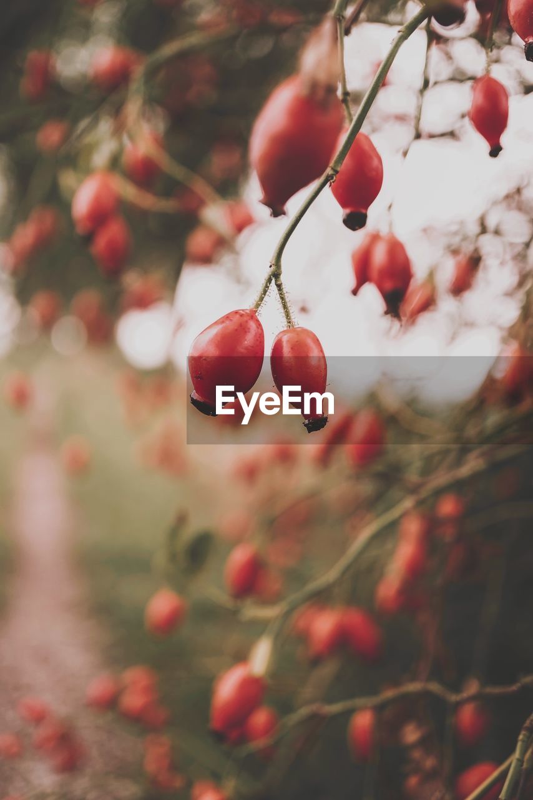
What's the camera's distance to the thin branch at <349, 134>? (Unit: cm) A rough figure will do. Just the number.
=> 15
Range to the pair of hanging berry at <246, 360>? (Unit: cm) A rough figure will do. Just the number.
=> 17
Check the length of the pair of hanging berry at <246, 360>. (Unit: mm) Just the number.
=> 28
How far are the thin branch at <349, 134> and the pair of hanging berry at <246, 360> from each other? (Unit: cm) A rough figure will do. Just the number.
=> 5
